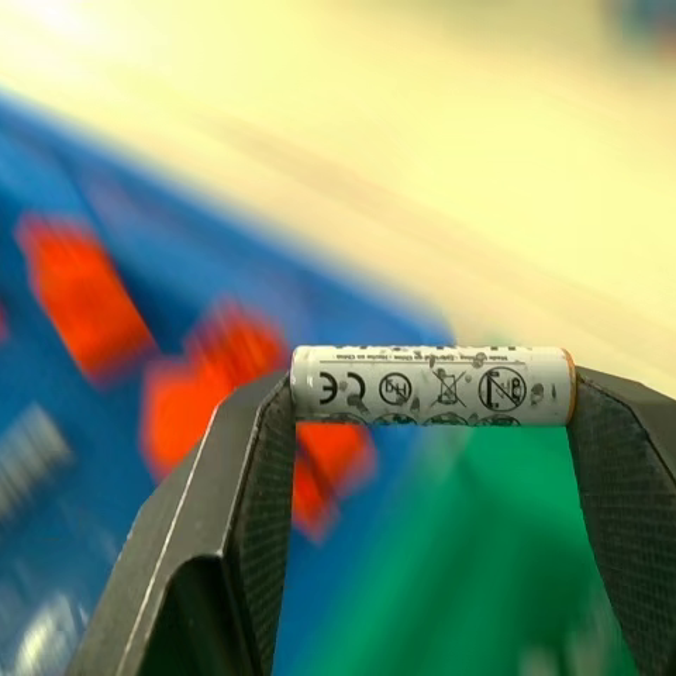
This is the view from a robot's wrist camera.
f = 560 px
Measured along its longest side, the battery is about 5 cm.
The battery appears at a camera distance of 9 cm.
